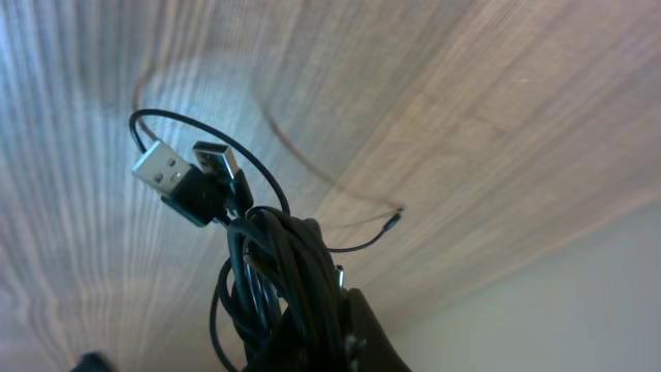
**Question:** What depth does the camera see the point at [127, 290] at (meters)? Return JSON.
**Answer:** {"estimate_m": 0.391}

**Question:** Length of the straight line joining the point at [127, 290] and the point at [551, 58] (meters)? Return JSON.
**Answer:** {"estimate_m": 0.466}

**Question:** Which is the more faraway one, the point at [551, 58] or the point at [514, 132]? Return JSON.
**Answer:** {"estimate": "point at [514, 132]"}

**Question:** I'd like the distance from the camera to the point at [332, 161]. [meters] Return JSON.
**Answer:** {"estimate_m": 0.256}

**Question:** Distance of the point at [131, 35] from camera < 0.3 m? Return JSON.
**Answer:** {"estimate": true}

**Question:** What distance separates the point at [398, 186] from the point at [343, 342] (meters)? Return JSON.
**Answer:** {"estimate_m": 0.232}

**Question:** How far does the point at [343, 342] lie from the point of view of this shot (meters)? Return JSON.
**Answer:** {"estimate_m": 0.073}

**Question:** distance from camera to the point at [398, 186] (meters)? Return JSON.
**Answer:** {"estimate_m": 0.296}

